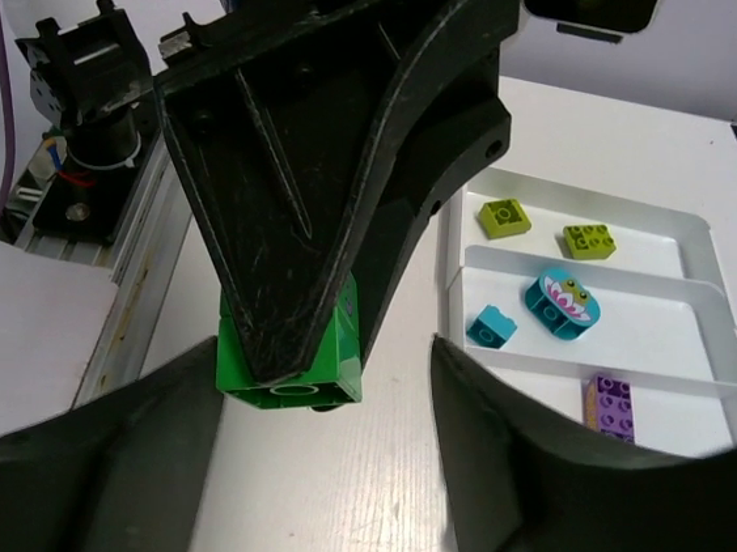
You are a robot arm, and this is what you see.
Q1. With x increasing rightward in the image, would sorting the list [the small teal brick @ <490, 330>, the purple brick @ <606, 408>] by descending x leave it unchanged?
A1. No

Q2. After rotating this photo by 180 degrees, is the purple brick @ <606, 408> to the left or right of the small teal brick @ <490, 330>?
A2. Left

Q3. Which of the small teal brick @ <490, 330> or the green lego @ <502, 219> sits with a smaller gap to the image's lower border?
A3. The small teal brick

